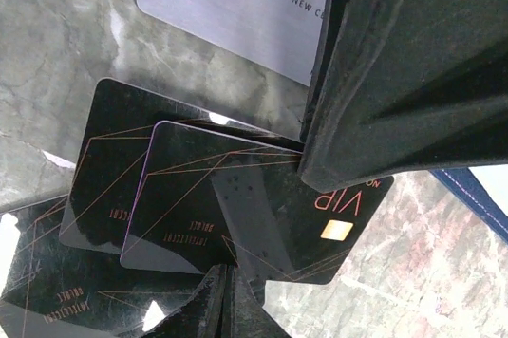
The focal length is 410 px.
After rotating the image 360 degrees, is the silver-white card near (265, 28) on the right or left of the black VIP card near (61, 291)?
right

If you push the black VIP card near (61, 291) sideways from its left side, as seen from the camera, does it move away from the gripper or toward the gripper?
toward the gripper

